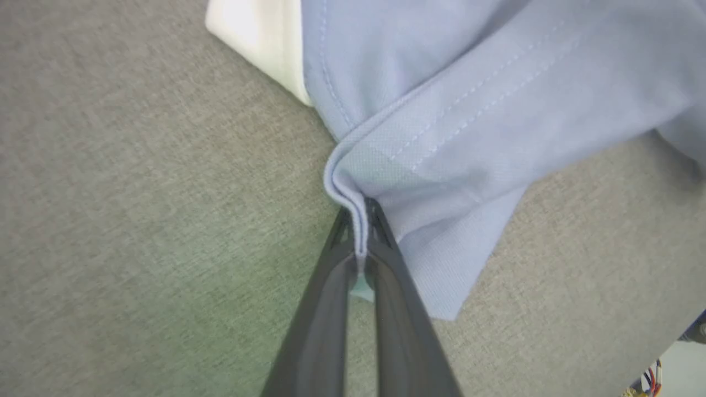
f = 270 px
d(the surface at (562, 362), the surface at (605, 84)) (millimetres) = 127
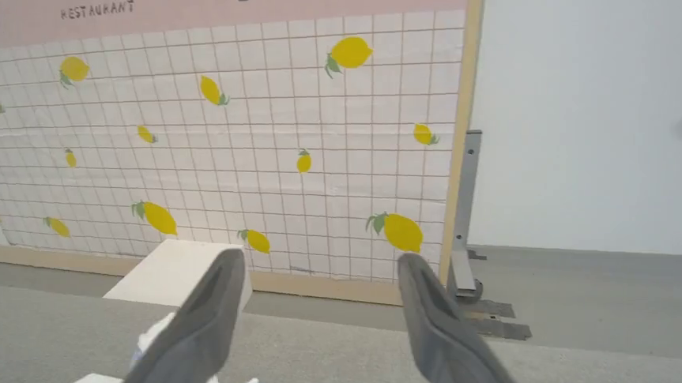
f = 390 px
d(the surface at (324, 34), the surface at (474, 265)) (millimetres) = 675
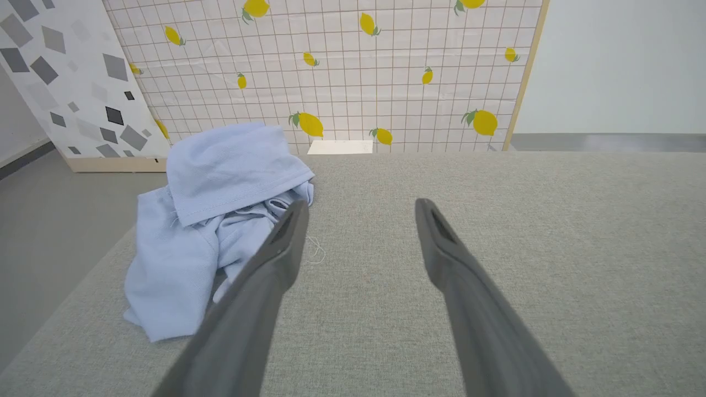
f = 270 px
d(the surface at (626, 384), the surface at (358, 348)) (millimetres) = 184
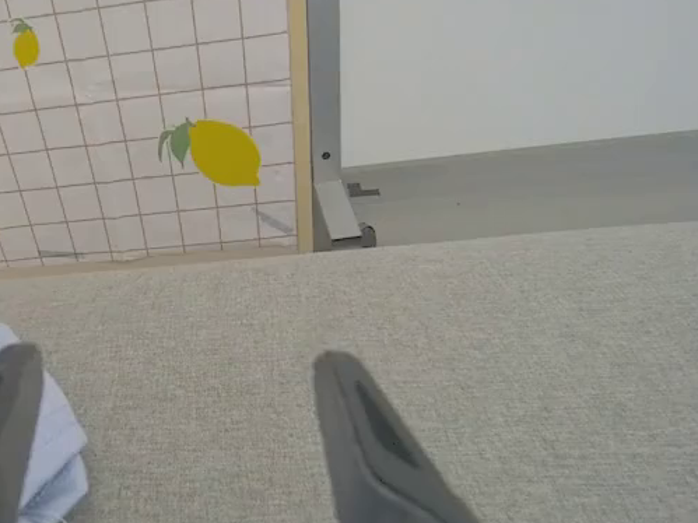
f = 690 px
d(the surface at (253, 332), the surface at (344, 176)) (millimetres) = 793
